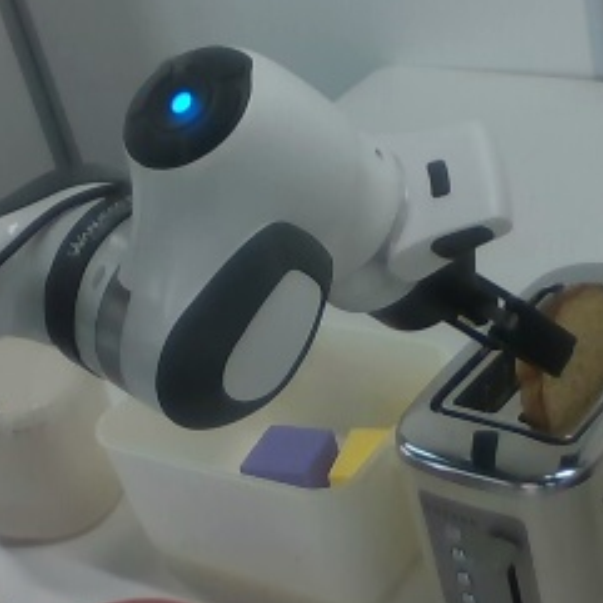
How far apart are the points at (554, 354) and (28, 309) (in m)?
0.311
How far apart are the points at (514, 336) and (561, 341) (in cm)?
4.6
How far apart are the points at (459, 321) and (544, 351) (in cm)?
5.4
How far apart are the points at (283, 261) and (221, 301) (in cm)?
3.6
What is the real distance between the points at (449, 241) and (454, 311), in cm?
8.3
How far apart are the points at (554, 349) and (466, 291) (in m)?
0.071
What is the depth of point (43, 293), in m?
0.768
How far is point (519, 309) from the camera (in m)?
0.863
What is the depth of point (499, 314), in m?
0.871
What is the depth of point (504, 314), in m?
0.869
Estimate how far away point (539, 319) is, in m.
0.872
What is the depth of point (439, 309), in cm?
86.1
